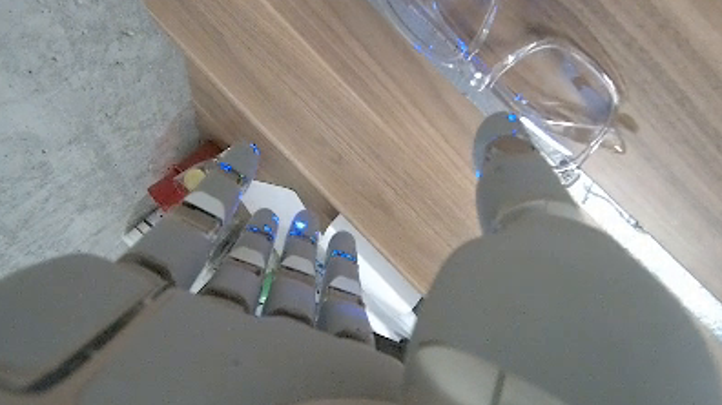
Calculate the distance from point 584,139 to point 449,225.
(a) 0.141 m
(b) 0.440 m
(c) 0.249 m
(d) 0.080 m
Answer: a
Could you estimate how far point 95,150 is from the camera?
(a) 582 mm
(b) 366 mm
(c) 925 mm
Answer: a
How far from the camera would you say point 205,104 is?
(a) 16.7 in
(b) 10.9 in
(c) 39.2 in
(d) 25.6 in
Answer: d
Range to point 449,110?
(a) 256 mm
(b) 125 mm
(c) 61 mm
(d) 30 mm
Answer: a
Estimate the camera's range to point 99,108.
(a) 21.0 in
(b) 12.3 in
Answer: a
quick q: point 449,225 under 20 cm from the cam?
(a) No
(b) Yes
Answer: a
